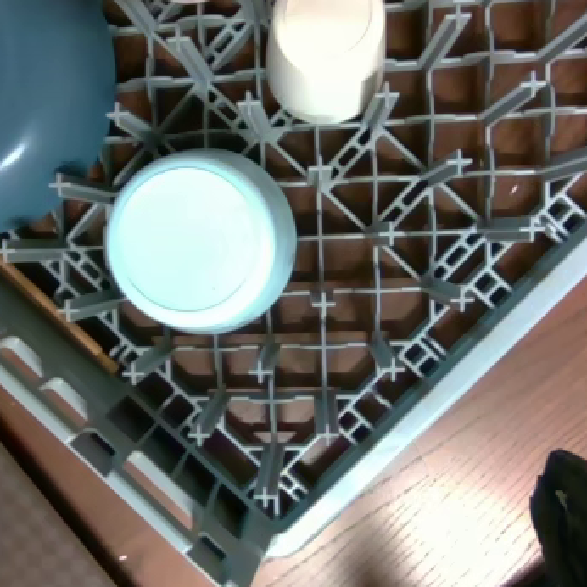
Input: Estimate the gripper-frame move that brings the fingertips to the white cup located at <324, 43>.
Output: Right 1.4 in, up 2.9 in and forward 9.4 in.
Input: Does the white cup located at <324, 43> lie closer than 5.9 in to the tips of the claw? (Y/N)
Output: N.
